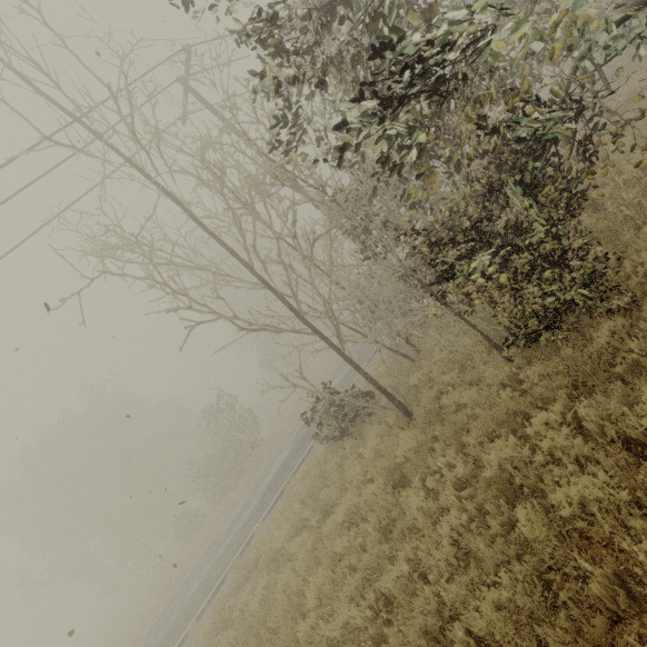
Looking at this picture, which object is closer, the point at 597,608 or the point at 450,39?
the point at 597,608

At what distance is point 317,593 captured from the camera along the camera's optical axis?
21.4 ft

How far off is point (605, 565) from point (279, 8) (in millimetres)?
6422

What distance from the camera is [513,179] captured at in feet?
17.8

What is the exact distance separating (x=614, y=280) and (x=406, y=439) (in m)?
4.79

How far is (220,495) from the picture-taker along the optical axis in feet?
79.9

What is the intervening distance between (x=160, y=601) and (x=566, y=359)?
79.6ft

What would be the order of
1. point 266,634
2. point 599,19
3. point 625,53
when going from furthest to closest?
point 625,53
point 266,634
point 599,19

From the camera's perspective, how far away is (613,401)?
4.01 meters

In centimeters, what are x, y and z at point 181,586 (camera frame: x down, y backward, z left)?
(1272, -1737, 683)

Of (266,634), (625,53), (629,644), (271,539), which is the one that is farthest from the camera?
(625,53)

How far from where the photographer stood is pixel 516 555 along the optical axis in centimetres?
417

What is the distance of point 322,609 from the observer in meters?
6.07

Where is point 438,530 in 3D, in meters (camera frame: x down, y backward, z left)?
(2.93, -4.97, -1.63)

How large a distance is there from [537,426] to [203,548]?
829 inches

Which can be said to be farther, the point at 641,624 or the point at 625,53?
the point at 625,53

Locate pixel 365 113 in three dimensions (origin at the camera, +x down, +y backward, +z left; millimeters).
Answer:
(-3548, -6022, -715)

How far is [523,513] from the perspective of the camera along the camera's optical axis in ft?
13.6

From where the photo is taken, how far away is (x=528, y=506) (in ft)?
13.9

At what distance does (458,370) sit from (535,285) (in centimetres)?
337

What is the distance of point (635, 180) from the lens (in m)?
7.40

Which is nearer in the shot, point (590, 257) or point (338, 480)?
point (590, 257)
